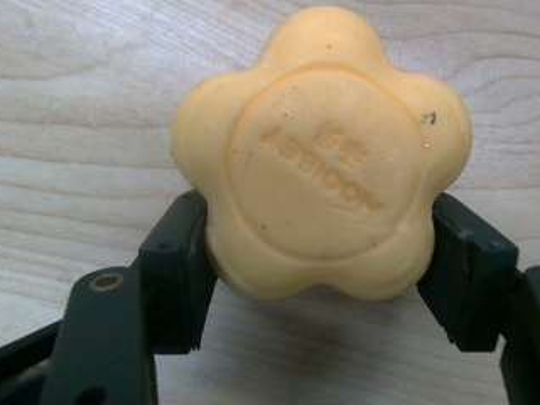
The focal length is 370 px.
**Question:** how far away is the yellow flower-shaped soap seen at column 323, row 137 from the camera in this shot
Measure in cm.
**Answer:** I'd say 6.1 cm.

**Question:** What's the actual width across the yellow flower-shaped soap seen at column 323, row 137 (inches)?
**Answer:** About 2.1 in, judging by the image.

